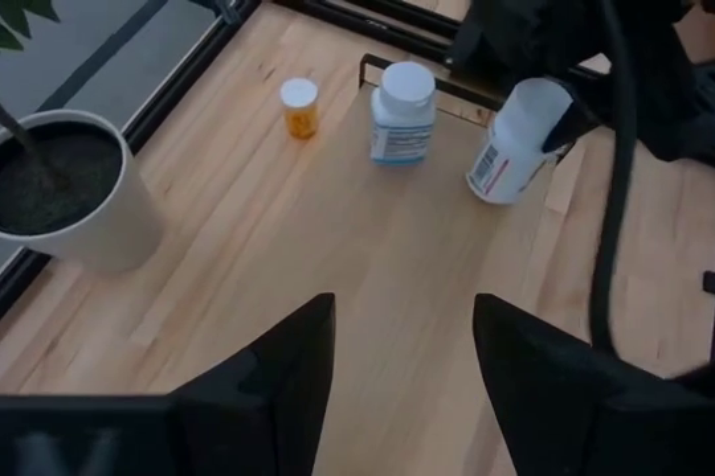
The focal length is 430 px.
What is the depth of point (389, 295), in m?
0.33
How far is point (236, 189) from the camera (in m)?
0.53
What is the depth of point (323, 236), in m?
0.35
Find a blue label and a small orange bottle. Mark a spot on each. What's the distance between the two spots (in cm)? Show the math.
Blue label: at (401, 113), depth ~ 31.9 cm
Small orange bottle: at (297, 107), depth ~ 50.5 cm
Gap in the image plane ~ 12.6 cm
Depth gap = 50.5 - 31.9 = 18.6 cm
Total distance = sqrt(gap in the image plane**2 + depth gap**2) = sqrt(12.6**2 + 18.6**2) = 22.5 cm
